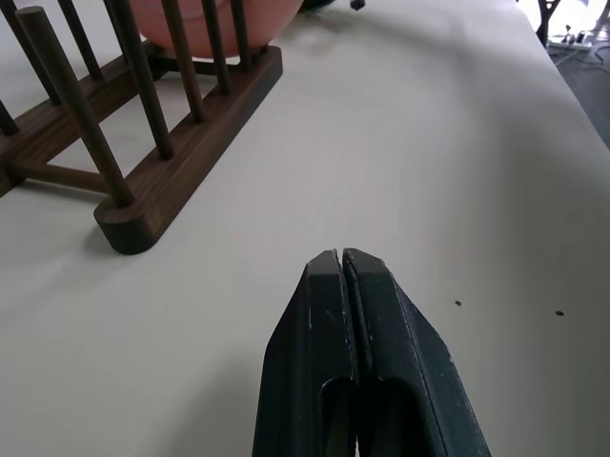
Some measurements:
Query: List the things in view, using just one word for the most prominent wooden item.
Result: Rack
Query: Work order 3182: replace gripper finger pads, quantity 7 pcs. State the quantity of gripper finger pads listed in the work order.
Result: 7 pcs
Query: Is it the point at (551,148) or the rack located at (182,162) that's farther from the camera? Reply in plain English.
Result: The point at (551,148) is further away.
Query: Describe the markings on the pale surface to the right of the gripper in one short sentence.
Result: There are two small dark specks on the pale surface.
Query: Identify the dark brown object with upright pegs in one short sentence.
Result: It is a wooden dish rack.
